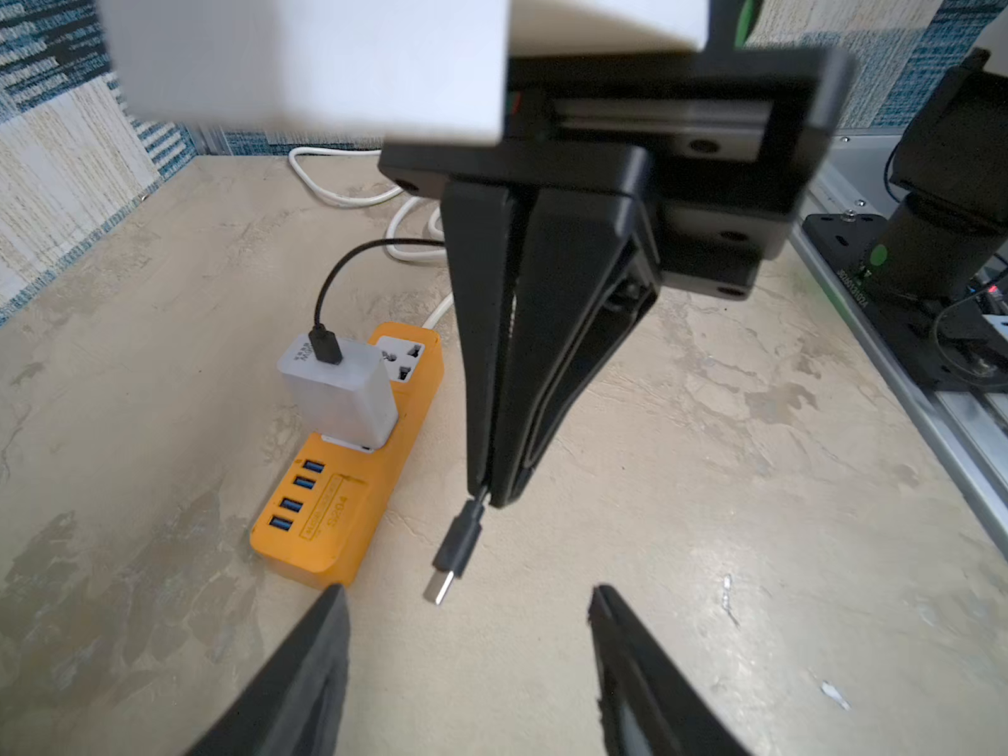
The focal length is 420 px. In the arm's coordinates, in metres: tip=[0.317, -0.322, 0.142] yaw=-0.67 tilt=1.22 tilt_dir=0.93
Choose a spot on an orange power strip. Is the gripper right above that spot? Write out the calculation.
Orange power strip: at (341, 504)
Going straight down, the gripper lands at: (499, 695)
Offset right in the picture ≈ -0.076 m
Offset up in the picture ≈ 0.070 m
Picture right, in the arm's axes = (cos(yaw), sin(yaw)) = (cos(-0.67), sin(-0.67)) = (0.784, -0.621)
Picture up, in the arm's axes = (-sin(yaw), cos(yaw)) = (0.621, 0.784)
Move = offset right × picture right + offset up × picture up = -0.076 × (0.784, -0.621) + 0.070 × (0.621, 0.784) = (-0.016, 0.102) m
Target = tip + move = (0.317, -0.322) + (-0.016, 0.102) = (0.301, -0.220) m
Length of the move = √((-0.016)² + 0.102²) = 0.103 m
Lined up (within 0.02 m)? 0.103 ≥ 0.02, so no
